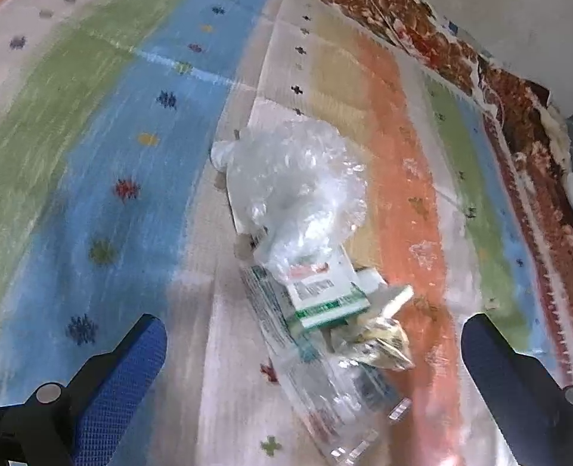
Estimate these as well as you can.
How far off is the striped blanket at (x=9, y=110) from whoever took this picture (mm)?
approximately 244 mm
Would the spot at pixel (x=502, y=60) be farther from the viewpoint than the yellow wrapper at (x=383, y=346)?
yes
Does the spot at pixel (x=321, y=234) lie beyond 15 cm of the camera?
yes
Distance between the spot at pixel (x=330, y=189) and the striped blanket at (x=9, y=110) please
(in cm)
approximately 29.2 cm
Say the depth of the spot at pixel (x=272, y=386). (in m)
approximately 0.258 m
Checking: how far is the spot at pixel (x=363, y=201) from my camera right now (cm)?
approximately 28.0 cm
